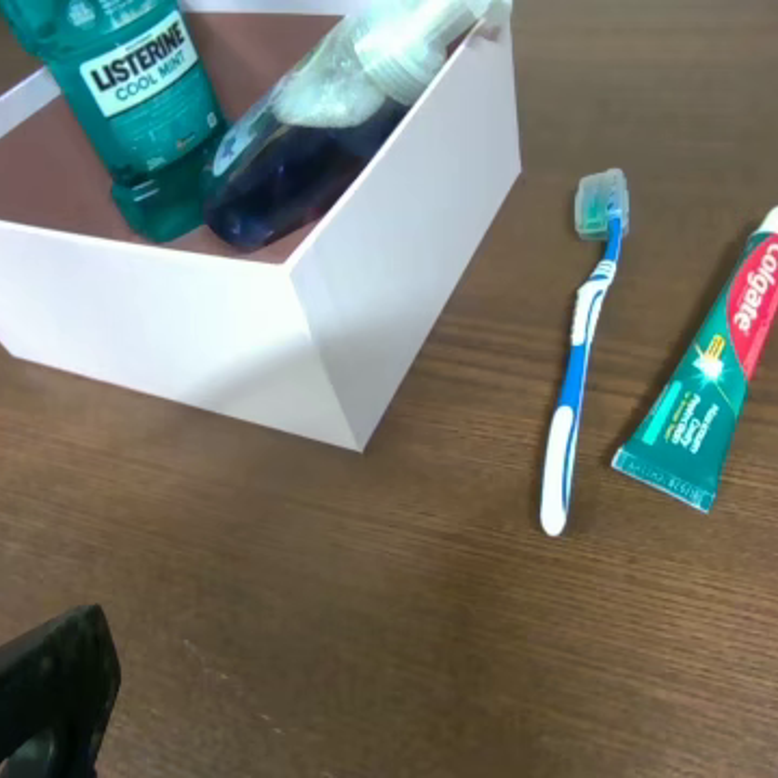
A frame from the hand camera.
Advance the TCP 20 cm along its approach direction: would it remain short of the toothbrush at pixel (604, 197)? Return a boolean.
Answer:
true
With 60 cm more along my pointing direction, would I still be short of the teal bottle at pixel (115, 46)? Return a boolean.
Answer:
false
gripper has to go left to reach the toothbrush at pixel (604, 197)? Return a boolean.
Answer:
false
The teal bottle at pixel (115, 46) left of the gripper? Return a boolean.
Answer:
true
